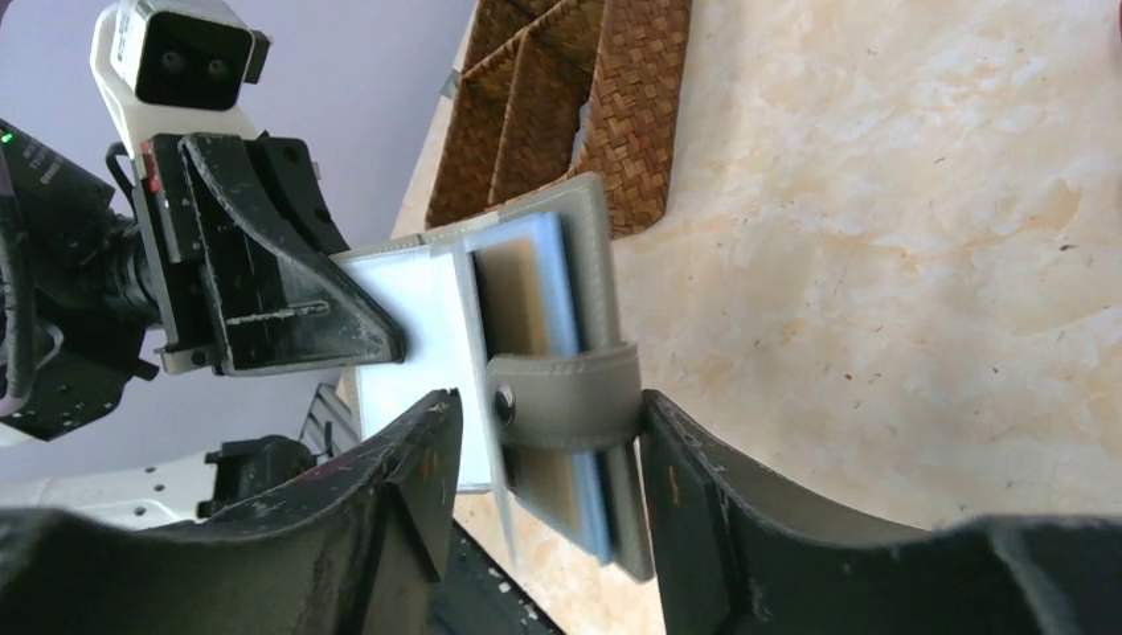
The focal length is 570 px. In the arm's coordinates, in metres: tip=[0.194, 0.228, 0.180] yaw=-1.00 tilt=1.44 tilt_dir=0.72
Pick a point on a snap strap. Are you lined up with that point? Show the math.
Snap strap: pixel (562, 397)
Spot straight below the gripper: (545, 400)
Offset right in the picture ≈ 0.018 m
Offset up in the picture ≈ -0.007 m
Picture right, in the arm's axes = (cos(yaw), sin(yaw)) = (cos(-1.00), sin(-1.00)) = (0.540, -0.841)
Picture up, in the arm's axes = (-sin(yaw), cos(yaw)) = (0.841, 0.540)
Move = offset right × picture right + offset up × picture up = 0.018 × (0.540, -0.841) + (-0.007) × (0.841, 0.540) = (0.004, -0.019) m
New position = tip + move = (0.194, 0.228) + (0.004, -0.019) = (0.198, 0.209) m
Distance to move = √(0.004² + (-0.019)²) = 0.019 m
Lined up (within 0.02 m)? 0.019 < 0.02, so yes
